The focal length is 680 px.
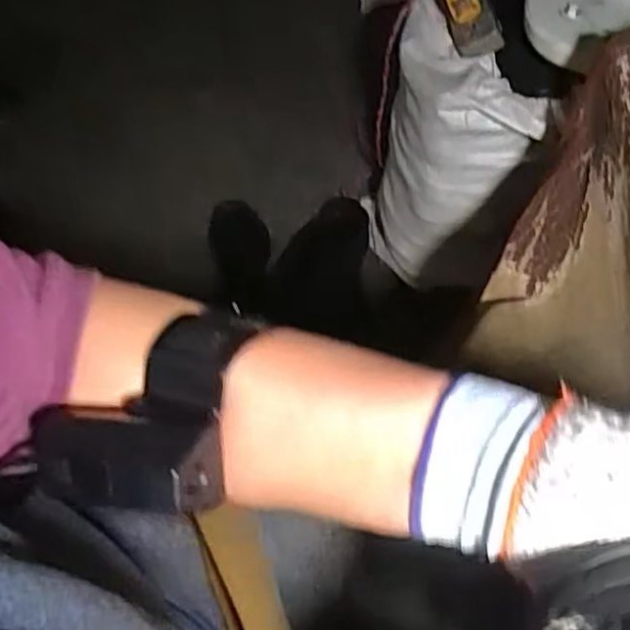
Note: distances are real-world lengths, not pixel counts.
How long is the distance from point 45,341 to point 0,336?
0.71 inches

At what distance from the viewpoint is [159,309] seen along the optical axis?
0.32 m

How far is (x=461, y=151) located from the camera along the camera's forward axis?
86.0cm

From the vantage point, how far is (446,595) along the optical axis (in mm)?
422

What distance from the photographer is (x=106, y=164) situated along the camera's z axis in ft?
6.20

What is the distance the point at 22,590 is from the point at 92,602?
26 millimetres

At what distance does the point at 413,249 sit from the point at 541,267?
466 millimetres

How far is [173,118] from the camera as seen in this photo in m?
1.71

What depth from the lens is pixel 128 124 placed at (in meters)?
1.81

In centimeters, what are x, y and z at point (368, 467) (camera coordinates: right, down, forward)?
(2.3, 5.9, 26.7)

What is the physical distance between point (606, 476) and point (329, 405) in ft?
0.37

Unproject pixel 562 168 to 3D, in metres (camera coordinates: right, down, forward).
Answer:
(0.248, -0.146, 0.643)

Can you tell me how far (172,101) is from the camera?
5.561 feet

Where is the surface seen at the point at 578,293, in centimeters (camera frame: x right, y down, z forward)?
(22.6, -1.8, 54.8)

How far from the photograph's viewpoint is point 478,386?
26.0cm

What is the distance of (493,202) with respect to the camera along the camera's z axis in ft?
2.96

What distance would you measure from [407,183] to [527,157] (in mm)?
216
